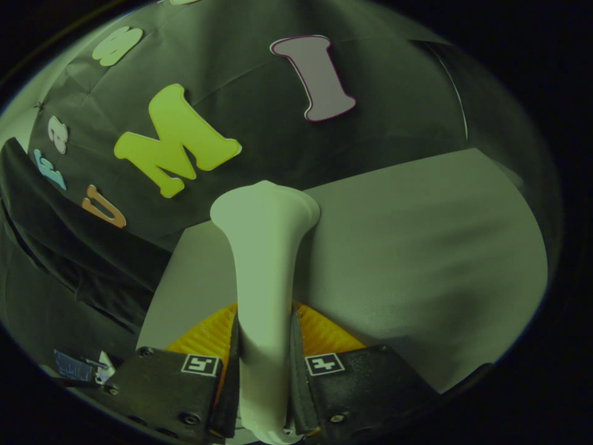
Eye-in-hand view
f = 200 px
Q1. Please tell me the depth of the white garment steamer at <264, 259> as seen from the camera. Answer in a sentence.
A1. The range from the camera to the white garment steamer at <264, 259> is 5.3 in.

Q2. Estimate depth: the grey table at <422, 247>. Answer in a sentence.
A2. As far as I can tell, the grey table at <422, 247> is 5.2 in from the camera.

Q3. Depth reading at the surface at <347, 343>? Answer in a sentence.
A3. From the viewpoint of this photo, the surface at <347, 343> is 3.2 in away.

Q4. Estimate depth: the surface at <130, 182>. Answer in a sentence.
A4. From the lens, the surface at <130, 182> is about 21.0 in away.

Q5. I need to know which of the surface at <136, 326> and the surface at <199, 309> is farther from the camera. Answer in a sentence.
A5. Checking the surface at <136, 326> against the surface at <199, 309>, the farther from the camera turns out to be the surface at <136, 326>.

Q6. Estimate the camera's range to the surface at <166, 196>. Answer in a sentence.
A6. The camera depth at the surface at <166, 196> is 23.9 in.

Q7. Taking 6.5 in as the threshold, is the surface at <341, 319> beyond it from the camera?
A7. Nope.

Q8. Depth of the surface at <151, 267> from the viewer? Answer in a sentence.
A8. The surface at <151, 267> appears at a camera distance of 10.6 in.

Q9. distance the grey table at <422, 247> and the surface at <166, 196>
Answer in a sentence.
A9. The straight-line distance between the grey table at <422, 247> and the surface at <166, 196> is 29.6 in.

